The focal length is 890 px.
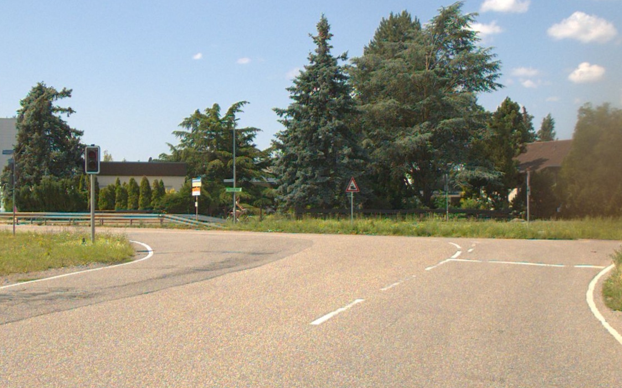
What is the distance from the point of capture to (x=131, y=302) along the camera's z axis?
12.6 m

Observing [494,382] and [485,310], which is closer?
[494,382]

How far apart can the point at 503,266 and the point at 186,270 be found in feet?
23.9

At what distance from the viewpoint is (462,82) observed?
245 feet

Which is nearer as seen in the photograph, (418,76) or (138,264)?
(138,264)

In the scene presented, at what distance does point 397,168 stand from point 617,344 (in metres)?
59.7

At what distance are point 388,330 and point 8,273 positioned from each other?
991 cm

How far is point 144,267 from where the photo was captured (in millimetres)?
19311

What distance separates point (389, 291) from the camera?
49.5ft

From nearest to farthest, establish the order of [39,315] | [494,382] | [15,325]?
1. [494,382]
2. [15,325]
3. [39,315]

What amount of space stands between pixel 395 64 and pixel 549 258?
160 ft

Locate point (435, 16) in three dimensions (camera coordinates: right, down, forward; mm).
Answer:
(10014, -13657, 73330)

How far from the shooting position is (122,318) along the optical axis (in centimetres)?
1095

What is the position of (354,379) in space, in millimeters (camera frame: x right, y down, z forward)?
(376, 1535, 7788)

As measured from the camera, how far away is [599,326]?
11.6 m

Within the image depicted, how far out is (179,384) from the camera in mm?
7238

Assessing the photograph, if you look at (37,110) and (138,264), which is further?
(37,110)

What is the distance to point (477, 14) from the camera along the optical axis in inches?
2890

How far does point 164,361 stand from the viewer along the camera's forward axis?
323 inches

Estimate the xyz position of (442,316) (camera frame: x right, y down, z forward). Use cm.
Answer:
(173, 155, 1199)

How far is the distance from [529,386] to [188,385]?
9.43 feet

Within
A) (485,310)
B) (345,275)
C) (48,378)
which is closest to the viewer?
(48,378)

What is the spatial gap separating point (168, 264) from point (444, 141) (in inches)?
2103
